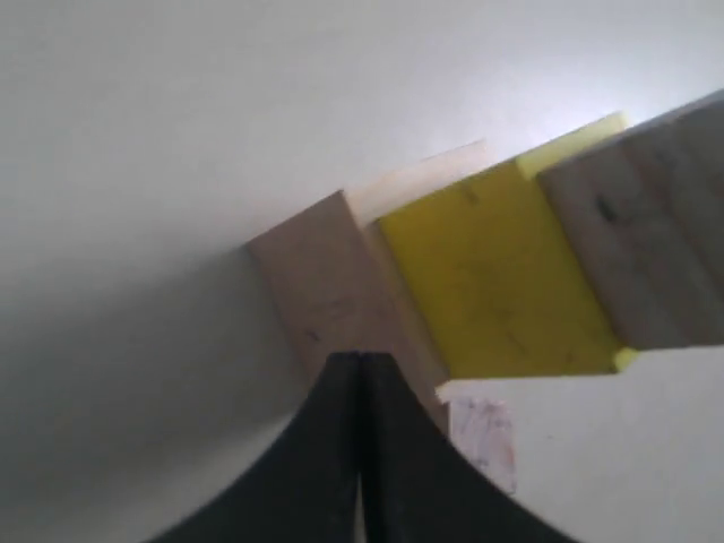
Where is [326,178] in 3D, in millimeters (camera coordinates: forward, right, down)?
(270, -16, -33)

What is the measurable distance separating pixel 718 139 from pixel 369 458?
0.086 meters

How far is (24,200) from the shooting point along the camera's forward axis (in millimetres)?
194

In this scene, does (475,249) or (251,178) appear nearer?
(475,249)

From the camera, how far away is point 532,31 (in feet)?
1.332

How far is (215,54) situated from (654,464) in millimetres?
365

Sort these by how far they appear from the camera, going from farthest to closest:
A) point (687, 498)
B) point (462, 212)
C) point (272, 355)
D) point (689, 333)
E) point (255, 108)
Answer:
point (687, 498) > point (255, 108) > point (272, 355) > point (462, 212) > point (689, 333)

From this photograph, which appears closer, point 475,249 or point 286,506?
point 286,506

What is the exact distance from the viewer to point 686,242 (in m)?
0.115

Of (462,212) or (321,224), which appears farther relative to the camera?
(321,224)

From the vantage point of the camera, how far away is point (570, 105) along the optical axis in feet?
1.354

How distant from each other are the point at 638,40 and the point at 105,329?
1.649ft

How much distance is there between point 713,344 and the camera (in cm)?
11.9

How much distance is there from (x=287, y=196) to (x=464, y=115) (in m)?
0.141

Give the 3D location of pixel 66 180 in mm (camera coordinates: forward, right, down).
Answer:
(203, -106, -24)

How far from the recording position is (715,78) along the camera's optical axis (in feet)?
1.923

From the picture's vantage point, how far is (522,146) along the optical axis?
0.367 metres

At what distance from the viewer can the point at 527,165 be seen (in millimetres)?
134

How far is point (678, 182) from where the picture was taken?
112 millimetres

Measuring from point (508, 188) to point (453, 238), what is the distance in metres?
0.025

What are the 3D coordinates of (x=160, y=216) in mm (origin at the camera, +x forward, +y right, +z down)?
(220, -79, -12)

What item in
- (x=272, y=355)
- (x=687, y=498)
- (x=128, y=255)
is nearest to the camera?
(x=128, y=255)

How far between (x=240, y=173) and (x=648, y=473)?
32.2cm
